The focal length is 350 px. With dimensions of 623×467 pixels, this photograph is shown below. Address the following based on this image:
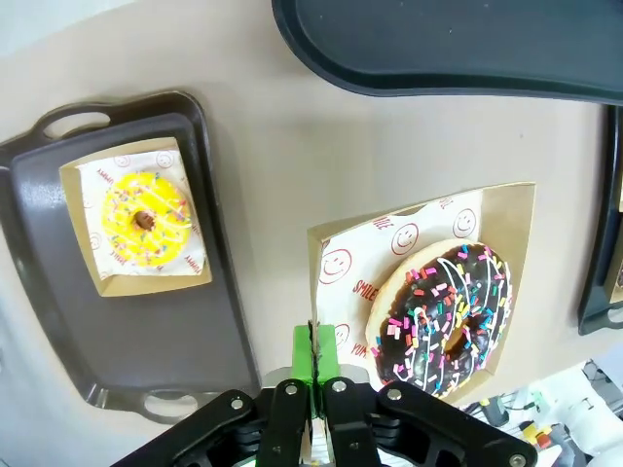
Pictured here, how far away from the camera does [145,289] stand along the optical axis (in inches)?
13.30

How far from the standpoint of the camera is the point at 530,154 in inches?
13.49

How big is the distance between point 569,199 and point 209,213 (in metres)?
0.44

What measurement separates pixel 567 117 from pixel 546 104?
39mm

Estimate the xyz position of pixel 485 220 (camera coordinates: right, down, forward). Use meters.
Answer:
(0.091, -0.009, 0.168)

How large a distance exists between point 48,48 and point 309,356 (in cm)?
40.0

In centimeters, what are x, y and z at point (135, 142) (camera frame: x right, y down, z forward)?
(-16.0, -8.8, 28.7)

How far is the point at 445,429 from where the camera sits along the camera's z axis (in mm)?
78

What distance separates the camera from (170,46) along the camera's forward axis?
28.1 cm

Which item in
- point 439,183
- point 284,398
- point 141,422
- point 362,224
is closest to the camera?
point 284,398

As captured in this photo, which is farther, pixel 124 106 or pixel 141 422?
pixel 141 422

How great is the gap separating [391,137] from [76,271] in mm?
387

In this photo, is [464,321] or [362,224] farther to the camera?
[464,321]

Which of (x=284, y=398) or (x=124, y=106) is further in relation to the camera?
(x=124, y=106)

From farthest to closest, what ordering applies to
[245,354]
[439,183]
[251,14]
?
[245,354]
[439,183]
[251,14]

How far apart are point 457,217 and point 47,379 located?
0.62m

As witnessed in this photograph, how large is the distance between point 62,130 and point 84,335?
26.5cm

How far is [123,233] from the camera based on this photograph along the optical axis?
0.30 metres

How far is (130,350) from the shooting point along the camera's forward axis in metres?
0.40

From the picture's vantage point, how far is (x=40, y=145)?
0.971 ft

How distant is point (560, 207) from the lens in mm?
371

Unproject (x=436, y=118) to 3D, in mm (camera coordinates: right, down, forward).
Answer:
(126, -120, 324)

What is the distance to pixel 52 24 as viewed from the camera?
0.826 feet
